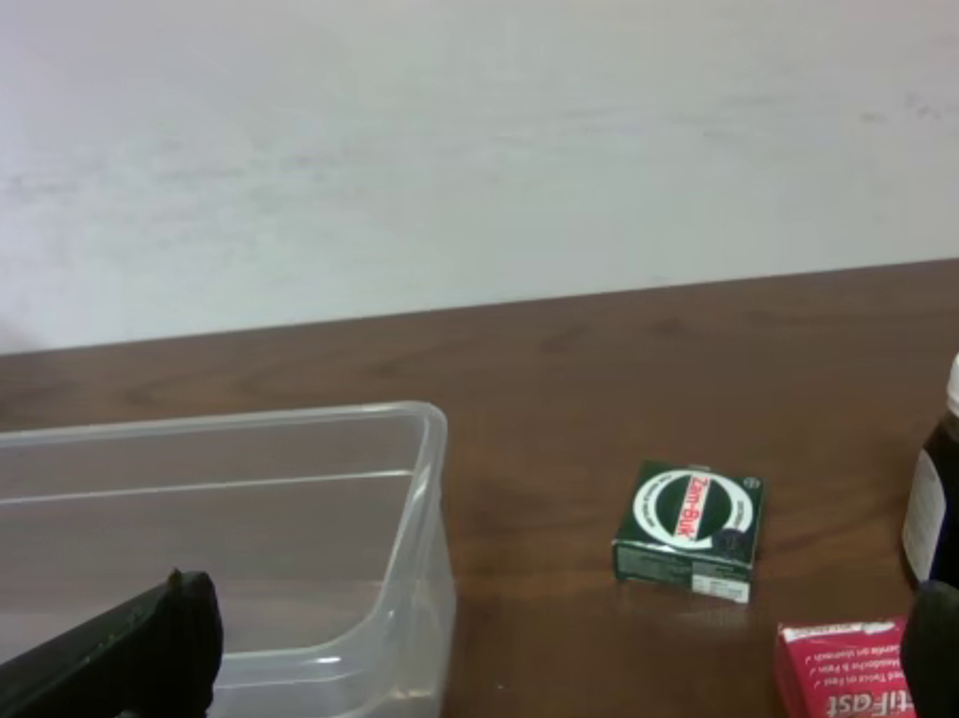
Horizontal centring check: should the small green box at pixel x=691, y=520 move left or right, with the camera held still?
Left.

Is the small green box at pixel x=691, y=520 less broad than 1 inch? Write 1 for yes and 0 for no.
0

